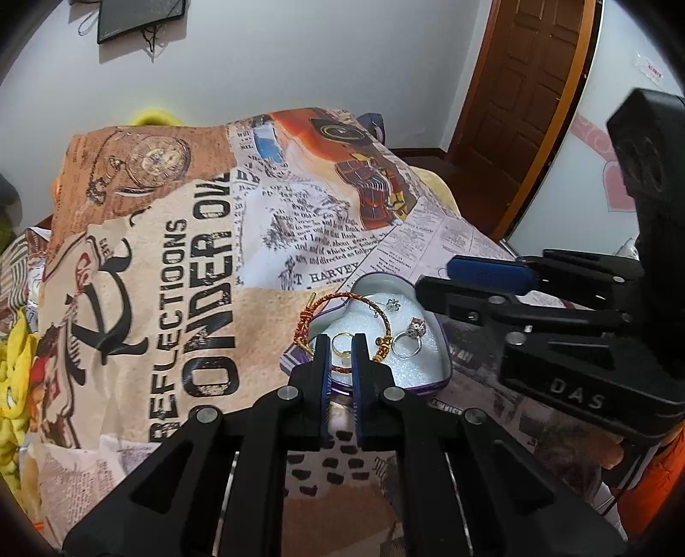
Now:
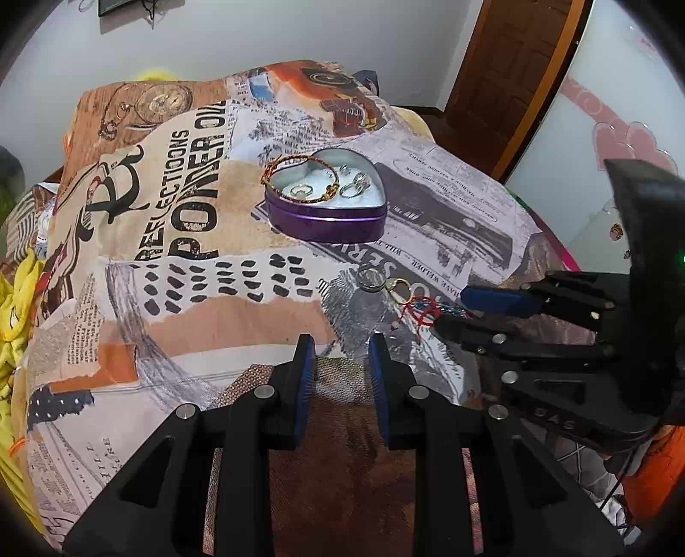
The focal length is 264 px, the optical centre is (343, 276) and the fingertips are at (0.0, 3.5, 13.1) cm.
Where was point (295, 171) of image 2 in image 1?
[335, 312]
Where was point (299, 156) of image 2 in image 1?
[336, 289]
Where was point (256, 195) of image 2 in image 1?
[283, 335]
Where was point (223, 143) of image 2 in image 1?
[231, 248]
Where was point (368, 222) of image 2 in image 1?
[432, 393]
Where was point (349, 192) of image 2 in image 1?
[403, 346]
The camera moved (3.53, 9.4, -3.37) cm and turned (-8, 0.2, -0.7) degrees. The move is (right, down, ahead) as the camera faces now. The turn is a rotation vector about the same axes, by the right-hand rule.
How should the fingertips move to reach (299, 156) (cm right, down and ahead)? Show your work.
In image 1: (336, 289)
Lens distortion: too large to triangulate
Depth by eye ~ 21.7 cm
Right of the camera ~ -4.0 cm
Down from the camera ~ -10.7 cm
From the fingertips = (right, down, depth) - fingertips = (-4.0, -10.7, 21.7) - (0.0, 3.5, 13.1) = (-4.0, -14.2, 8.6) cm
Between the fingers? no
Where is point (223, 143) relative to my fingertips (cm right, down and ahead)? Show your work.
In image 1: (231, 248)
Lens distortion: too large to triangulate
Depth by eye ~ 25.1 cm
Right of the camera ~ -13.6 cm
Down from the camera ~ -15.1 cm
From the fingertips = (right, down, depth) - fingertips = (-13.6, -15.1, 25.1) - (0.0, 3.5, 13.1) = (-13.6, -18.6, 12.0) cm
Between the fingers? no
